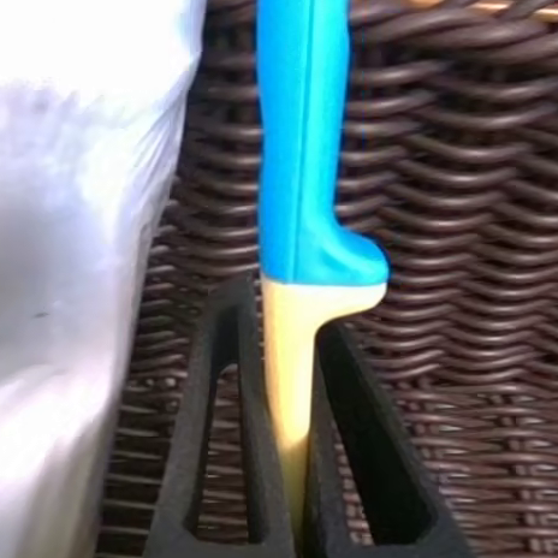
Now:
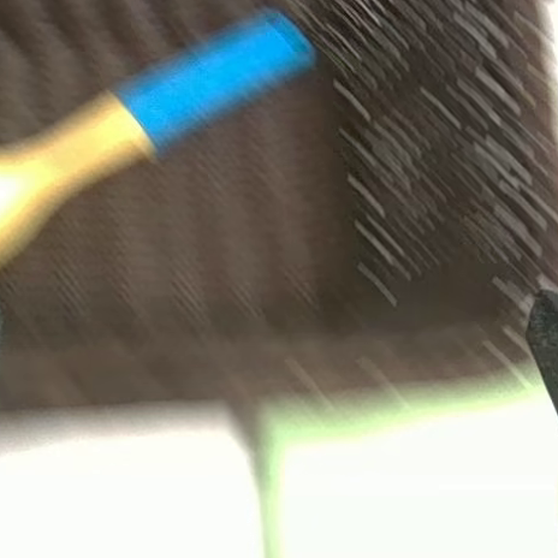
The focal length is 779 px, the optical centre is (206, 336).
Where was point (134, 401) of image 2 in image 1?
out of view
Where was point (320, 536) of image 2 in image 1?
out of view
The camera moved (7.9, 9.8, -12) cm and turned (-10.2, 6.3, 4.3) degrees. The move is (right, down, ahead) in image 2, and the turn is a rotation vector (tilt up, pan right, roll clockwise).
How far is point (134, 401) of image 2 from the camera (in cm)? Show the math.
Match in image 1: out of view, so can't triangulate
Depth by eye ~ 19.7 cm
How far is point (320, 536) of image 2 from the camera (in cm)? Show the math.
Match in image 1: out of view, so can't triangulate
Depth by eye ~ 29.2 cm
